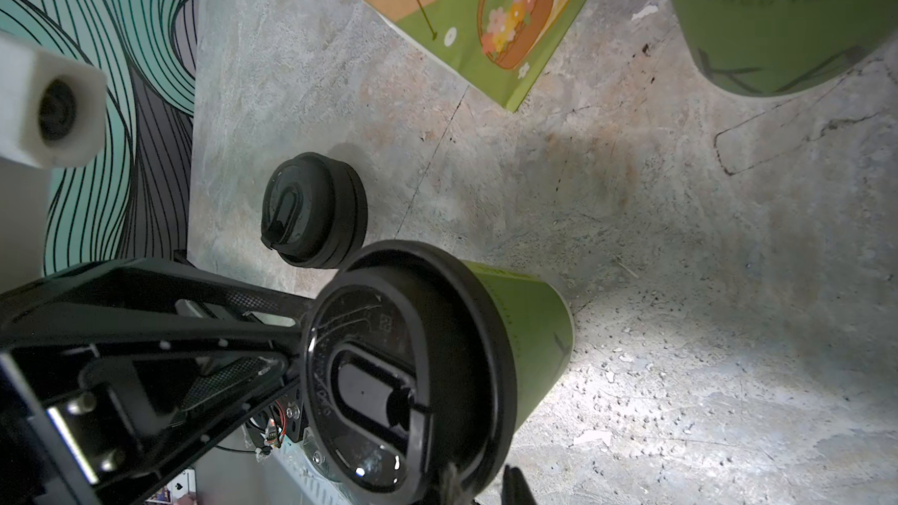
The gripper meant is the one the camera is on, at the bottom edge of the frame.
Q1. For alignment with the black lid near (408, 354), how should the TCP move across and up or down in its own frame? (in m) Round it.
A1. 0.02 m to the left; 0.03 m up

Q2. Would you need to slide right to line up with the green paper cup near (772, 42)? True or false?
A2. true

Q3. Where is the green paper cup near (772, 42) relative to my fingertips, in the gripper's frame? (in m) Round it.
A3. 0.08 m to the right; 0.10 m up; 0.05 m forward

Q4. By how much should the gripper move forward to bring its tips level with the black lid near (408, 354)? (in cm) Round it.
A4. 2 cm

